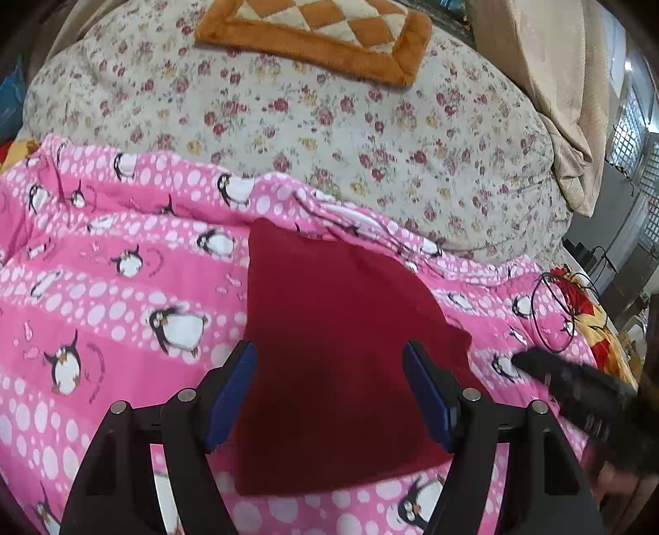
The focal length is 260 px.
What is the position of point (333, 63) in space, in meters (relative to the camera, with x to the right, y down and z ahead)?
(0.006, -0.335, 0.320)

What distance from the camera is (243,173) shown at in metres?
0.33

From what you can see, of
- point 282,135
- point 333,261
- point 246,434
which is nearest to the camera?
point 246,434

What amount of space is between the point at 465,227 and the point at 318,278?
0.35 m

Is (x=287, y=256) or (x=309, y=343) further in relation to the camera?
(x=287, y=256)

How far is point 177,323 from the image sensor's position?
0.601 ft

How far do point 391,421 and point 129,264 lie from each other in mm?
292

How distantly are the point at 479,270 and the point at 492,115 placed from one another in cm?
34.7

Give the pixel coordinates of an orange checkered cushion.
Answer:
(317,35)

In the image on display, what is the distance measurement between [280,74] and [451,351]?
0.45 m

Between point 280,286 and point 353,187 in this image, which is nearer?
point 280,286

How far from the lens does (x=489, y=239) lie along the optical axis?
0.45m

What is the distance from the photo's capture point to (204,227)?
0.991ft

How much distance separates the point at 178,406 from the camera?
62 millimetres

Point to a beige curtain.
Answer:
(550,81)

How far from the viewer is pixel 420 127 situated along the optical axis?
0.40 metres

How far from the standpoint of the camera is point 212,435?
58 mm

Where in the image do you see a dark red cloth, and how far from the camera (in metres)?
(330, 355), 0.182 metres

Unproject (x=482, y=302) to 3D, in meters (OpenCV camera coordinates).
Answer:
(0.273, 0.061, 0.394)

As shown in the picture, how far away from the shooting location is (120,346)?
0.465 ft

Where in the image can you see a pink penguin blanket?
(102, 288)

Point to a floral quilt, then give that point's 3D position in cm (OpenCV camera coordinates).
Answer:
[330,122], at (0.2, -23.6, 36.8)
